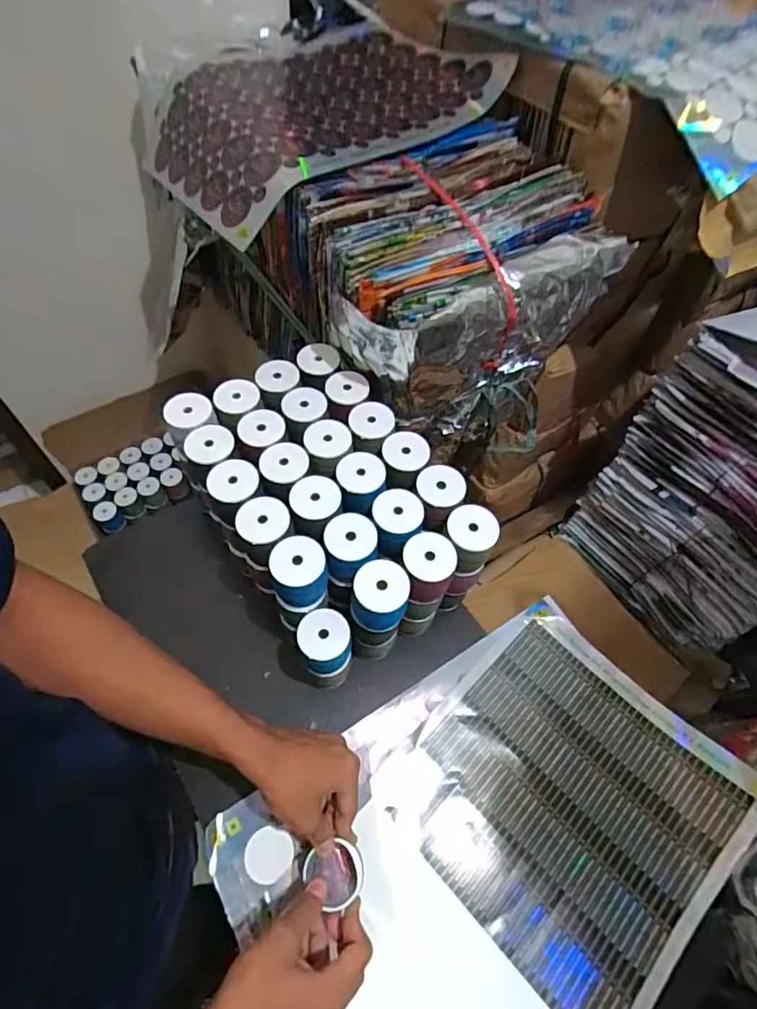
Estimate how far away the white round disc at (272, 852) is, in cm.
52.2
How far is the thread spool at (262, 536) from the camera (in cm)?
55.1
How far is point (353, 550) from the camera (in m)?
0.52
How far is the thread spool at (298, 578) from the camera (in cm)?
52.7
